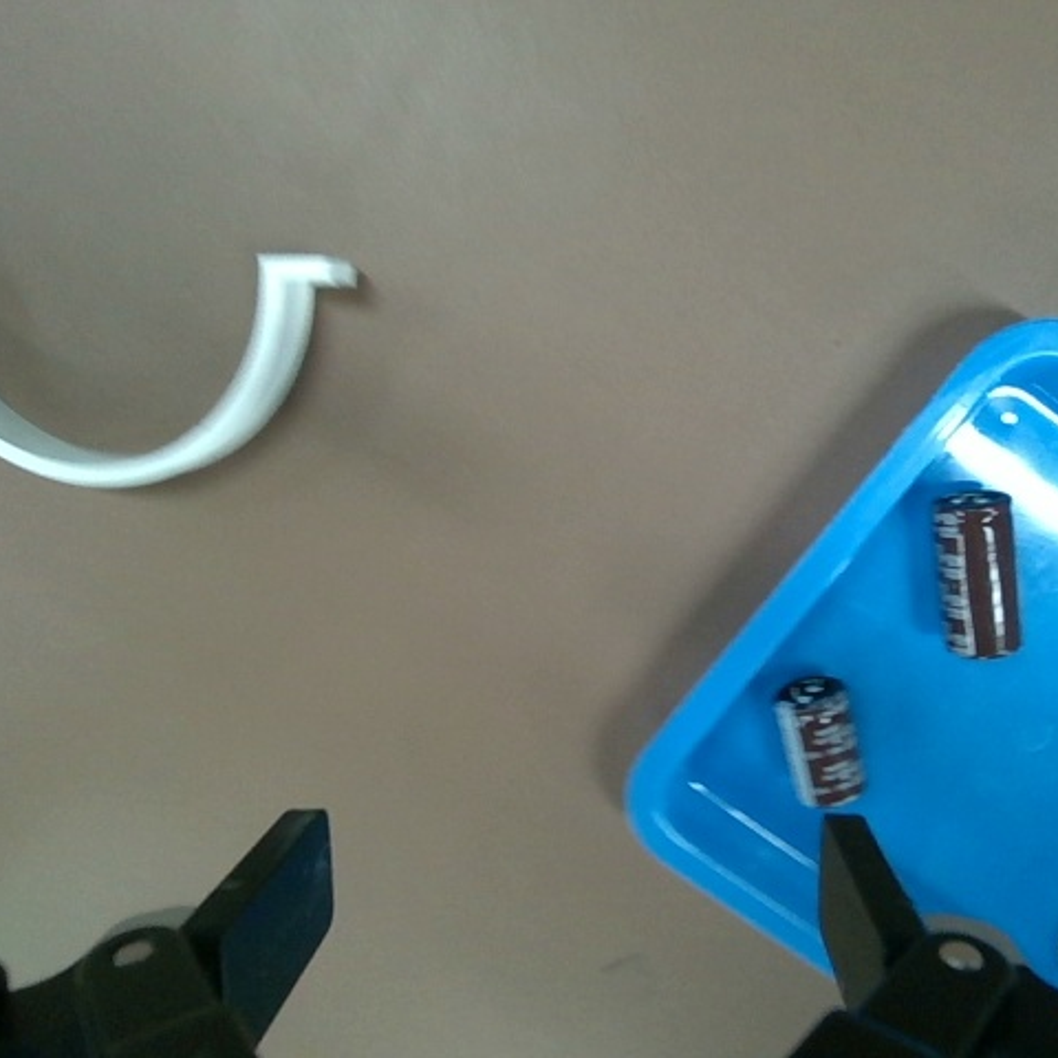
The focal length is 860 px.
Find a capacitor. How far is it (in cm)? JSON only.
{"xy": [981, 622], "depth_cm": 32.7}
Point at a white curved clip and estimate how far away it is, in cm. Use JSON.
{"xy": [292, 276], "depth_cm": 31.3}
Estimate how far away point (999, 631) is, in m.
0.33
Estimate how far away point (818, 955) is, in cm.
35.8
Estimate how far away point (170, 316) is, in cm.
34.1
